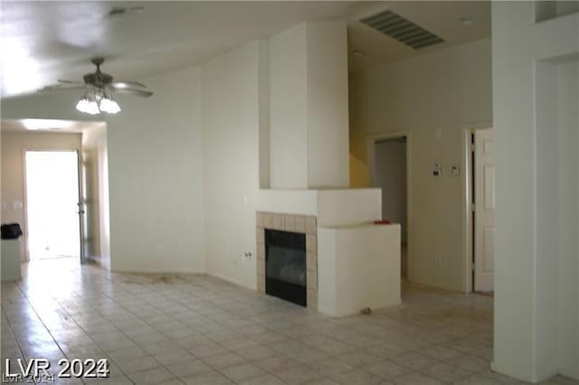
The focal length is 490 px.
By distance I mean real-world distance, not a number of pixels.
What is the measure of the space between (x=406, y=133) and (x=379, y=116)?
21.3 inches

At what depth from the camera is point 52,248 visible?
33.1 ft

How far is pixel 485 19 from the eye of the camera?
16.4 feet

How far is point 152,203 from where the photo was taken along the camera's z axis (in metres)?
7.35

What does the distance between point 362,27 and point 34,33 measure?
329 cm

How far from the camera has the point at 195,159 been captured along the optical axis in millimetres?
7281

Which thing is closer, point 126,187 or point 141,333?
point 141,333

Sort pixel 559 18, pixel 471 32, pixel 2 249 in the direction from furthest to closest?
pixel 2 249 → pixel 471 32 → pixel 559 18

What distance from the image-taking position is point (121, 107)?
735 cm

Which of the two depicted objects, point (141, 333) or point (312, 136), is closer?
point (141, 333)

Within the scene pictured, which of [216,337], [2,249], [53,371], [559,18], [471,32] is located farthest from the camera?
[2,249]

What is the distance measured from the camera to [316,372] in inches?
137

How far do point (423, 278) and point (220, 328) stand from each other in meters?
2.96

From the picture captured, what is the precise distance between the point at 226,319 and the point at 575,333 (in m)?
2.99

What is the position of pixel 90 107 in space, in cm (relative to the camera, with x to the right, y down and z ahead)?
(-206, -89, 511)

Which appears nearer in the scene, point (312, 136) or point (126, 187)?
point (312, 136)

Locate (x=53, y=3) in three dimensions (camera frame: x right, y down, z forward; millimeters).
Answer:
(-1580, -1270, 3301)

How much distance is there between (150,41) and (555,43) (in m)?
3.64

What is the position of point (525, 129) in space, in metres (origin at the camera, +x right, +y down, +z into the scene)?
(1.54, -0.41, 3.23)

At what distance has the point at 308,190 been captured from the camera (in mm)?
5207

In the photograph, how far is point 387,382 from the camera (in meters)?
3.29

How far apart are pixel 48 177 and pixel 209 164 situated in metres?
4.76

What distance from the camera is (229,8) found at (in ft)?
14.1
